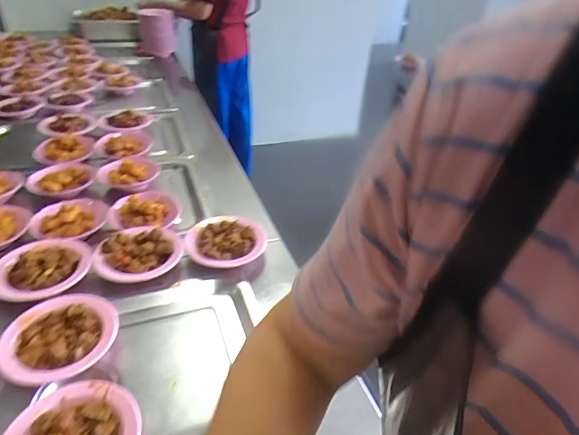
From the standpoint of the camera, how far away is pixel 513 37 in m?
0.182

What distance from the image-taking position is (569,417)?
0.556 feet

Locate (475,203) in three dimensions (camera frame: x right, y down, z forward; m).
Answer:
(0.086, -0.006, 0.189)

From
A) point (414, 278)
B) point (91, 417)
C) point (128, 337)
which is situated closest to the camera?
point (414, 278)

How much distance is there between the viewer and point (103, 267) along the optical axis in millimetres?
651

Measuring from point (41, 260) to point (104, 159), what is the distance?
0.374 metres

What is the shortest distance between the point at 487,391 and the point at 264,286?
0.569m

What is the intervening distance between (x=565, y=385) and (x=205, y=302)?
56.5 centimetres

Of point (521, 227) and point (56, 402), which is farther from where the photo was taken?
point (56, 402)

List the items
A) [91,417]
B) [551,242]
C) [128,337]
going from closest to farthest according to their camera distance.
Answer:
1. [551,242]
2. [91,417]
3. [128,337]

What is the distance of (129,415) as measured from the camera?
0.477 meters

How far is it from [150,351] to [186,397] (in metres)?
0.094

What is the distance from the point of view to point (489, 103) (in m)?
0.183

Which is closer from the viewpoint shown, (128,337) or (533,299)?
(533,299)

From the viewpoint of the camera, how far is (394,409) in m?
0.275

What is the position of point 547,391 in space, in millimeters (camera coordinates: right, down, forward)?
(111, 74, 175)

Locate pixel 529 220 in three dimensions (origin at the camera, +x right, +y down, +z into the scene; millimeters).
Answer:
(107, 1, 181)

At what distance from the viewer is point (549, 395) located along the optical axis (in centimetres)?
17.5

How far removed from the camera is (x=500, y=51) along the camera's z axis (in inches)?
7.25

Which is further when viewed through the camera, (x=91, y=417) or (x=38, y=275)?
(x=38, y=275)

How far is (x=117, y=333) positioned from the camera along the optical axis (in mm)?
593

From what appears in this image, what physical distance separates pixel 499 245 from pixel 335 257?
4.20 inches
